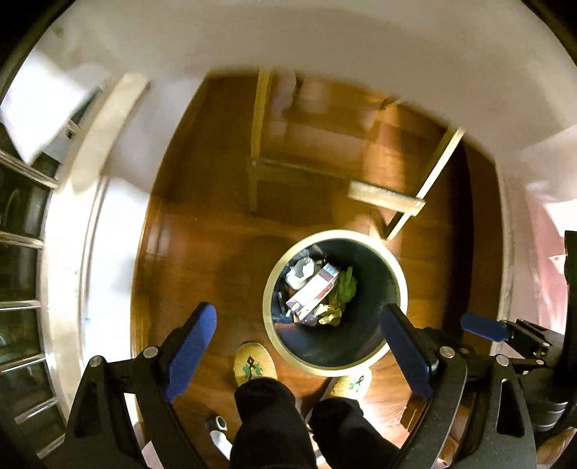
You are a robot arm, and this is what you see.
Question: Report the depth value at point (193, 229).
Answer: About 53.6cm

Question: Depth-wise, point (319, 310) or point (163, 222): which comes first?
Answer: Point (319, 310)

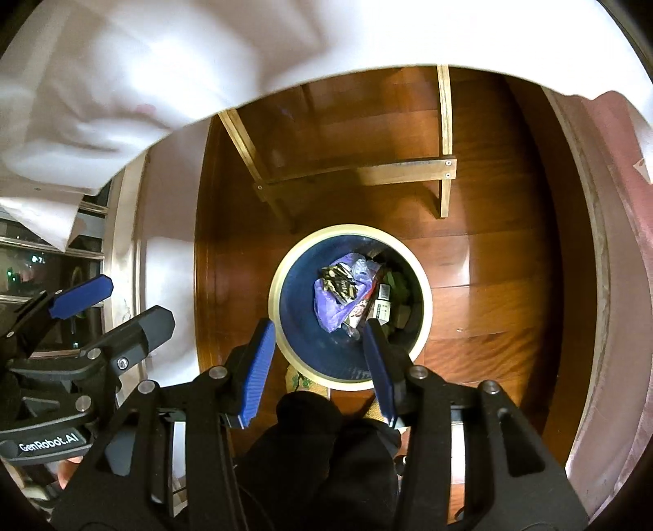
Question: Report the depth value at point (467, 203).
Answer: About 51.9cm

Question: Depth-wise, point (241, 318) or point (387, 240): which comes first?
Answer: Point (387, 240)

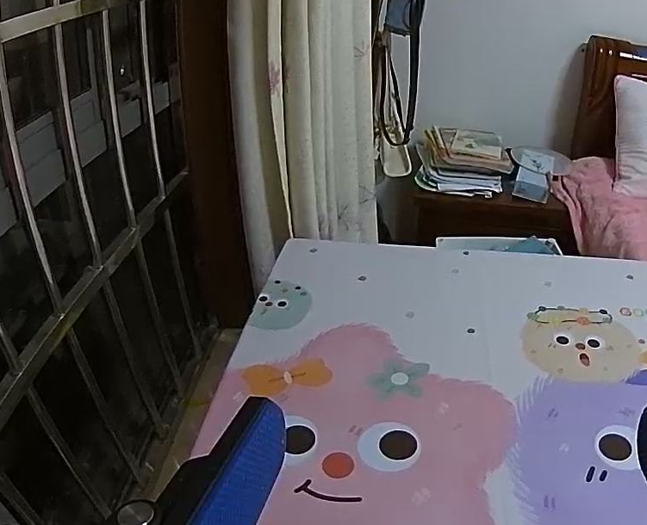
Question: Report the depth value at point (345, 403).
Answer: About 60.0cm

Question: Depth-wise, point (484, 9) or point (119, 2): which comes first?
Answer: Point (119, 2)

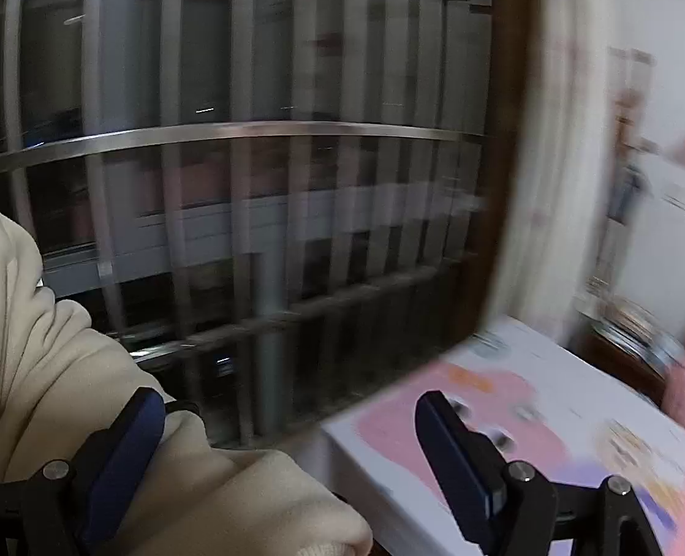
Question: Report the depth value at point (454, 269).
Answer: About 123.3cm

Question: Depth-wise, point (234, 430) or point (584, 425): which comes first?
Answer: Point (584, 425)

